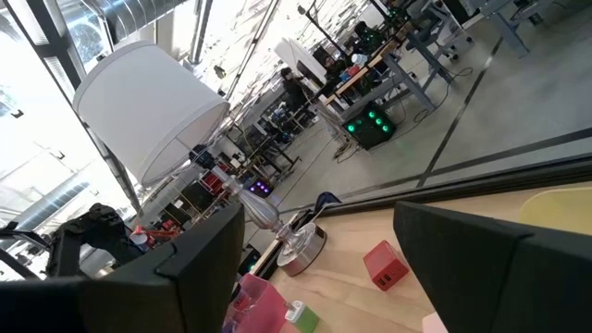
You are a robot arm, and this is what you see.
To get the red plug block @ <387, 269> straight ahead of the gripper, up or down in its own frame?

down

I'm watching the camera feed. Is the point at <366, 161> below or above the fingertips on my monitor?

above

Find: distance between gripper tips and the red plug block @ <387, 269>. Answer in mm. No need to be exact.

325

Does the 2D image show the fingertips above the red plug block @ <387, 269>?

yes

